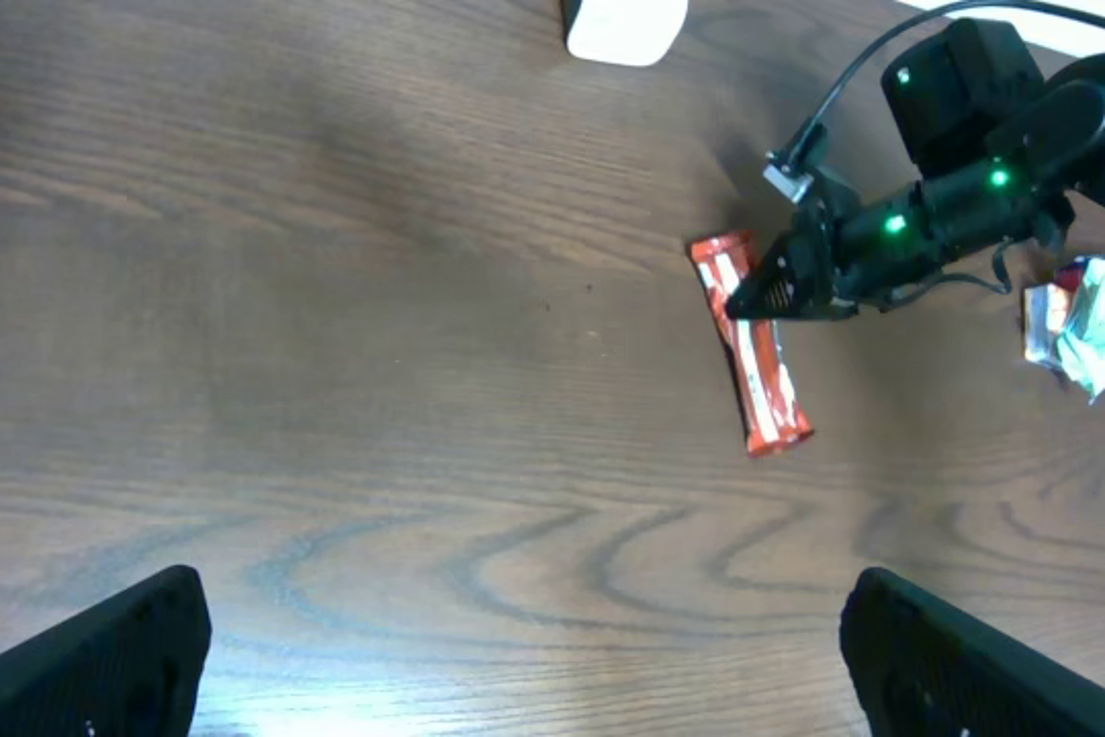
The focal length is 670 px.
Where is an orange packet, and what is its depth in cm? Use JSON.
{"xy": [776, 420], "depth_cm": 51.4}
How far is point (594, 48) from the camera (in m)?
0.540
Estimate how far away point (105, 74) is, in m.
0.424
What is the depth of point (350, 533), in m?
0.409
